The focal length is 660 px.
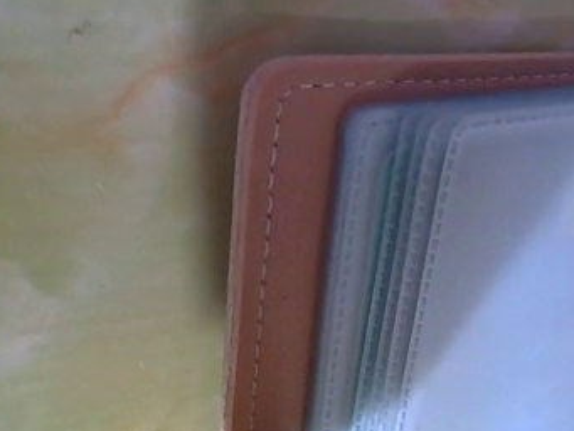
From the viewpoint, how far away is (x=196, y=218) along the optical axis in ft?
0.262

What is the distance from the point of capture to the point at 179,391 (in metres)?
0.089

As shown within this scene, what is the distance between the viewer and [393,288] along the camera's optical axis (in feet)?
0.285

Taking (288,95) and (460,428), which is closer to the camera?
(288,95)

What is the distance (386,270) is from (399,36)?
0.030 m

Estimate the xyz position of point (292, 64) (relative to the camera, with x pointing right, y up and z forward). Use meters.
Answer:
(0.001, 0.017, 0.073)

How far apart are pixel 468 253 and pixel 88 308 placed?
5.0 centimetres

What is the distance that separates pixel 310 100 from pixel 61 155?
1.09 inches

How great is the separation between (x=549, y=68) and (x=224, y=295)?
0.182 feet

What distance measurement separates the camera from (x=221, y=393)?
0.093 m

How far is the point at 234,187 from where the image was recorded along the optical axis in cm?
7.8

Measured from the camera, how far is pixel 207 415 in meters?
0.094

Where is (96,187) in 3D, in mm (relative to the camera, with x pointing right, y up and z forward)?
(-21, 3, 72)

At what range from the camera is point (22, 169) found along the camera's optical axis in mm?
67

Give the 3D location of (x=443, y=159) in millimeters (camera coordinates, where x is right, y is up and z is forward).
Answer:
(19, 7, 80)

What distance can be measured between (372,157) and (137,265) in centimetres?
3.1

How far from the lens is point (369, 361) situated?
0.091 meters

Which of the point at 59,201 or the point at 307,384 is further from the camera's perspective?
the point at 307,384

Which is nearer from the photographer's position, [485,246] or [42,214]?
[42,214]

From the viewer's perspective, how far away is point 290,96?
7.3 cm
